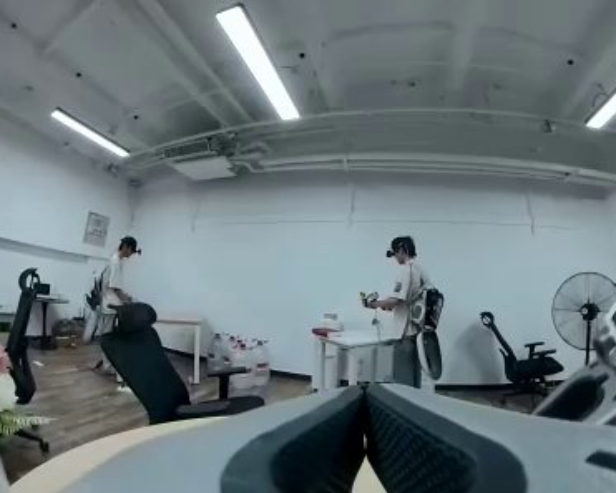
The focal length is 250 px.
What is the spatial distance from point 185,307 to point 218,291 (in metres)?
0.719

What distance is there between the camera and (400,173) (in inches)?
133.24

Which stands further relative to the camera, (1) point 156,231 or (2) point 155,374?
(1) point 156,231

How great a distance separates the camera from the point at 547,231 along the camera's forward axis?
2.507 metres

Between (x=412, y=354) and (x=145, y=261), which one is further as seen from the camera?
(x=145, y=261)

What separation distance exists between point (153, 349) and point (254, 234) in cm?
258.1

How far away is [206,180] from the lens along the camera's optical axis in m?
4.442

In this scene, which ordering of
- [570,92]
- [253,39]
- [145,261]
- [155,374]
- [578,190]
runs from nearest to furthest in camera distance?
[155,374], [253,39], [570,92], [578,190], [145,261]

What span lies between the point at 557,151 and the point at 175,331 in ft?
22.296

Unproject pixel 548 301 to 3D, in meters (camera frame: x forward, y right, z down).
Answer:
(2.316, 3.132, 0.701)

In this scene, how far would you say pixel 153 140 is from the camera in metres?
4.073

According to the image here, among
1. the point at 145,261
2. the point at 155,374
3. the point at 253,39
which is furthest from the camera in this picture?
the point at 145,261

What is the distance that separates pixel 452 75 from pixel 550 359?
3654 mm

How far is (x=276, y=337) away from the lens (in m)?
3.367

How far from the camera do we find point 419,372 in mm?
1996

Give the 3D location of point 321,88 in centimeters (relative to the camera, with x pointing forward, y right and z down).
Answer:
(293.2, 10.3, -200.0)

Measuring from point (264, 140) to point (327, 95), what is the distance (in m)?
1.111

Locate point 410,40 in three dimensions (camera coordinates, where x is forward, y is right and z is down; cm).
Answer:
(223.2, 103.3, -235.4)

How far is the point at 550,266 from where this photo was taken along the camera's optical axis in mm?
2400

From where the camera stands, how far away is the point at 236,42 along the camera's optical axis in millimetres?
1631

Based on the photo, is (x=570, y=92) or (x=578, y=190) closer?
(x=570, y=92)

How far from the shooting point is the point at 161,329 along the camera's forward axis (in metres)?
4.274

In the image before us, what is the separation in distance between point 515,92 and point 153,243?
6.346 m
